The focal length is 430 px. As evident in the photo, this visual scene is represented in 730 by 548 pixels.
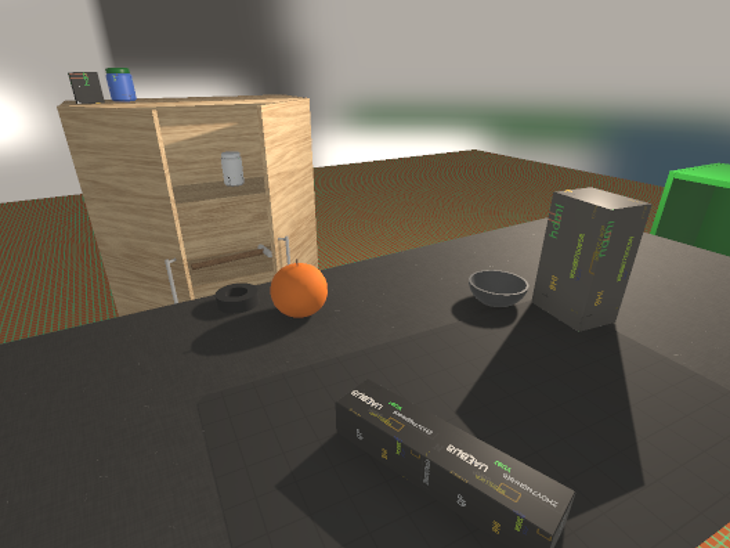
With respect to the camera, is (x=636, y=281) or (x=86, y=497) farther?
(x=636, y=281)

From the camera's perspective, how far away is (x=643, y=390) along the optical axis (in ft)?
1.519

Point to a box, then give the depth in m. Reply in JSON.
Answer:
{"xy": [588, 255], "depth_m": 0.538}

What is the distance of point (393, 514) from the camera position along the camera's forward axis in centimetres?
33.0

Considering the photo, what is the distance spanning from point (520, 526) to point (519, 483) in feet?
0.097

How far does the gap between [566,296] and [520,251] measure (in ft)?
0.864

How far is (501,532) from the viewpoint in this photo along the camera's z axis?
30.4 cm

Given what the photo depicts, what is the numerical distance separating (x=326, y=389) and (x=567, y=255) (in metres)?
0.356

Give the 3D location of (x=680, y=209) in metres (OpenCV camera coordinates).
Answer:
(0.882, -0.177, 1.220)

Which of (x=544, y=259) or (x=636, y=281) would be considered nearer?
(x=544, y=259)

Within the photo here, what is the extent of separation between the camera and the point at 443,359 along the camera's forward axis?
0.515m

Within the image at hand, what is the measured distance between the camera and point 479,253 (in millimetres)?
818

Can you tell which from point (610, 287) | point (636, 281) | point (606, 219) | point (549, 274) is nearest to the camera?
point (606, 219)

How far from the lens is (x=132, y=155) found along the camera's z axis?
1.171m

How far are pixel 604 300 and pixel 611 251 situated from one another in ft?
0.238

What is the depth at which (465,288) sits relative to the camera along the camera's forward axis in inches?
27.03

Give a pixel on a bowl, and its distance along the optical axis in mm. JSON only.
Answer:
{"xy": [498, 285], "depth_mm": 668}

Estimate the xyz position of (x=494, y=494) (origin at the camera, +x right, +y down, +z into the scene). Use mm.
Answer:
(93, 158, 303)

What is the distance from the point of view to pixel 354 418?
379 mm
